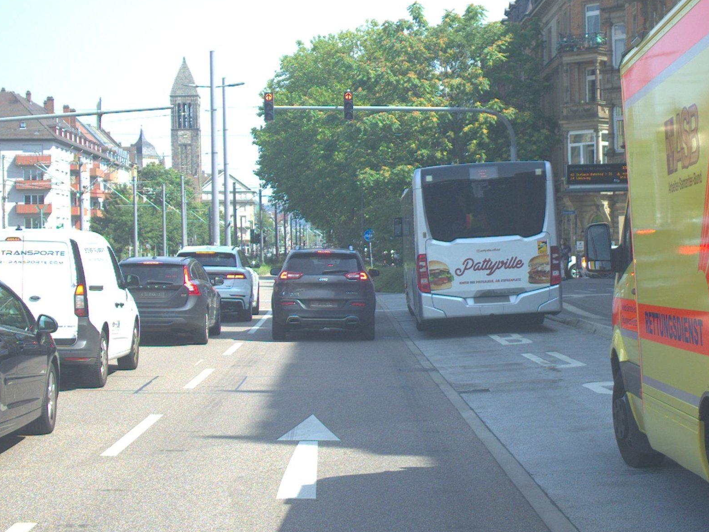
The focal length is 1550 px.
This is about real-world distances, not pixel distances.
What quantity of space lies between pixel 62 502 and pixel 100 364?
7.73m

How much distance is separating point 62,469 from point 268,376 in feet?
28.2

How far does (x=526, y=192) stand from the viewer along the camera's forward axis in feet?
88.4

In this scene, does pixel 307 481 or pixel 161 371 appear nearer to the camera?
pixel 307 481

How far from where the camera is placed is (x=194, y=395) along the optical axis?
1672 centimetres

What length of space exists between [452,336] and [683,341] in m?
19.4

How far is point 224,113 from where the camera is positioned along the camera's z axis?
2575 inches

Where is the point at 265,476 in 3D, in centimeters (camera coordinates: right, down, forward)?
(-61, 143, 1059)

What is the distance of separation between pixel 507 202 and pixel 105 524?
741 inches

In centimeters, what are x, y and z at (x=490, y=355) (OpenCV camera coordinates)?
(199, 130, 2256)

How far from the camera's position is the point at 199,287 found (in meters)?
25.4

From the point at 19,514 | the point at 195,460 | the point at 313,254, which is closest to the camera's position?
the point at 19,514

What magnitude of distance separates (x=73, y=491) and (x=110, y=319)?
24.4ft

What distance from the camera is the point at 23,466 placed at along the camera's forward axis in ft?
36.0

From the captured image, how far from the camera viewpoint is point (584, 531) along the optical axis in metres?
8.62

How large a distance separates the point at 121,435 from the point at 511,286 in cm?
1471

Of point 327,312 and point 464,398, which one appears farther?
point 327,312

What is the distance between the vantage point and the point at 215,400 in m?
16.2

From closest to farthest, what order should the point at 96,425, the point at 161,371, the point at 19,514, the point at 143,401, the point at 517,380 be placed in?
the point at 19,514
the point at 96,425
the point at 143,401
the point at 517,380
the point at 161,371

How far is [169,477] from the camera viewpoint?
10.6 metres

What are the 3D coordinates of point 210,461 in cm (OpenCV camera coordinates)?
(-106, 144, 1147)

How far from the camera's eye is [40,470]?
10870 mm
